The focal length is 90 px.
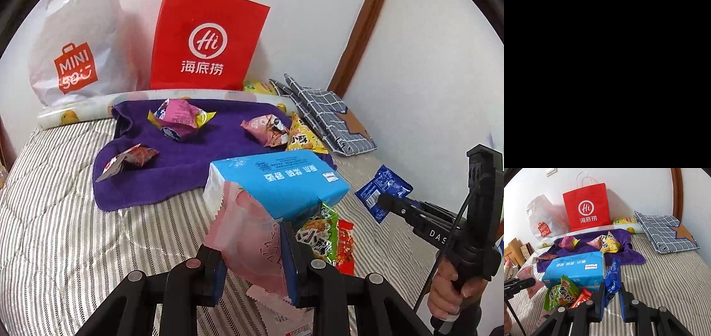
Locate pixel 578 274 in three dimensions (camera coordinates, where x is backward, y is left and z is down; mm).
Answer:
(-172, 59, 43)

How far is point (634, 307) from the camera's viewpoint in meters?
0.066

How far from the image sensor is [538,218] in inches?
15.30

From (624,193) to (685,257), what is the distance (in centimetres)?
47.1

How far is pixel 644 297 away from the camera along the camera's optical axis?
0.163 metres

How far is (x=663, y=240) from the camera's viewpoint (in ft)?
0.967

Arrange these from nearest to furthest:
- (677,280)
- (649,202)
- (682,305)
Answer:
1. (682,305)
2. (677,280)
3. (649,202)

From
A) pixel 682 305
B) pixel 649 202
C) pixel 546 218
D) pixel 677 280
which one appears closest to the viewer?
pixel 682 305

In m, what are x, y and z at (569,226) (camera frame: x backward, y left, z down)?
(-0.531, 0.237, -0.165)

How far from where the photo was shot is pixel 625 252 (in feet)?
0.816

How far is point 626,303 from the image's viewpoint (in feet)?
0.241

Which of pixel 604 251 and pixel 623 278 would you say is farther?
pixel 604 251

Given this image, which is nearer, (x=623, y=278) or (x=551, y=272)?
(x=551, y=272)

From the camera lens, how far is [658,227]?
38.2 cm

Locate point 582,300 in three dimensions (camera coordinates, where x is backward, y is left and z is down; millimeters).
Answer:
(-150, 47, 90)

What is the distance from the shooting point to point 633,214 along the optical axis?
53.8 cm

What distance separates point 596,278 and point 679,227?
0.477 meters

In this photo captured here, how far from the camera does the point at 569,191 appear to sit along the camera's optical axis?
1.206 feet

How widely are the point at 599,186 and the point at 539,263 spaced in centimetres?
42.2

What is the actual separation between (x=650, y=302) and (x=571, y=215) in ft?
1.686

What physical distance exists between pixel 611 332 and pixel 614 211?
58.0cm

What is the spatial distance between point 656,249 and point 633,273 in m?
0.147

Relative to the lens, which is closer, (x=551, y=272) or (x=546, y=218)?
(x=551, y=272)
